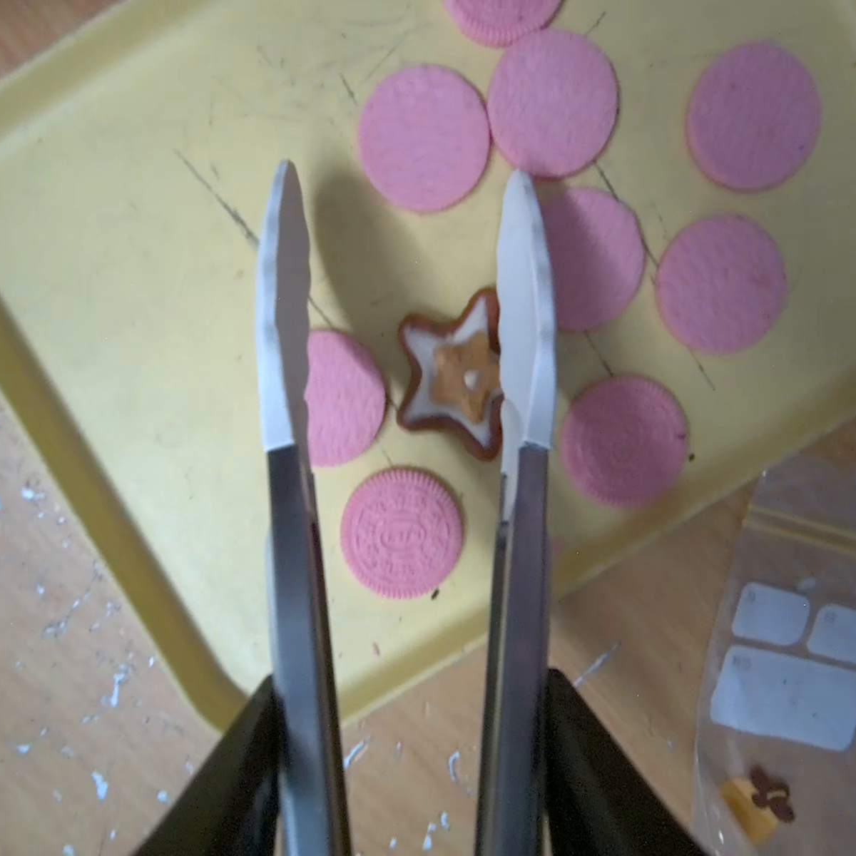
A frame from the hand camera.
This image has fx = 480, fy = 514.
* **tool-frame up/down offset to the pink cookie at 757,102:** 10.6 centimeters up
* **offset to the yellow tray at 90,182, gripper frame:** 10.5 centimeters to the left; 8.4 centimeters up; 11.2 centimeters forward
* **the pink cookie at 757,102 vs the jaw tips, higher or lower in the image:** higher
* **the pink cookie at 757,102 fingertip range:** 20.2 centimeters
